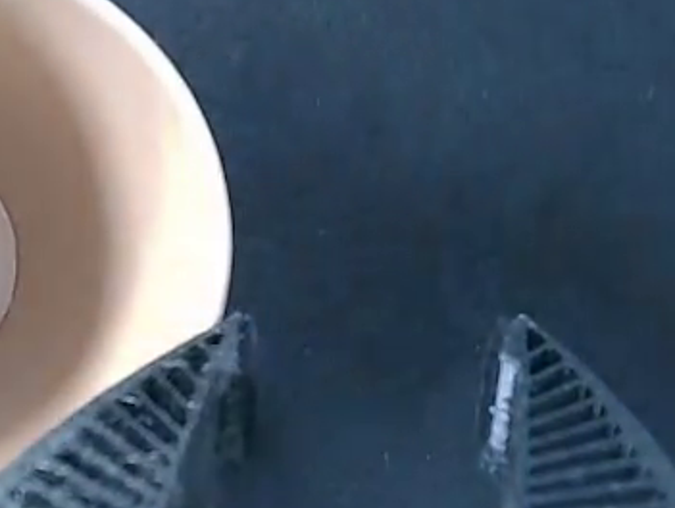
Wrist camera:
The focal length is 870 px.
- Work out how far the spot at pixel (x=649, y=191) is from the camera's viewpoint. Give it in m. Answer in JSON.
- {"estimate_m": 0.318}
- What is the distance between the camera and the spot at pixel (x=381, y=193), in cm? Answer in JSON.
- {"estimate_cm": 31.9}
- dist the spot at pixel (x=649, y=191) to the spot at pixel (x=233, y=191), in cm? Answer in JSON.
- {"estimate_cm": 15.0}
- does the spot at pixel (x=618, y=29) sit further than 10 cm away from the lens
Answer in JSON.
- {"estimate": true}
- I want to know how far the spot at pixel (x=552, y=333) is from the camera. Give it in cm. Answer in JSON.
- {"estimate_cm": 30.9}
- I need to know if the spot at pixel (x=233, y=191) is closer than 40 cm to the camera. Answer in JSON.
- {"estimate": true}
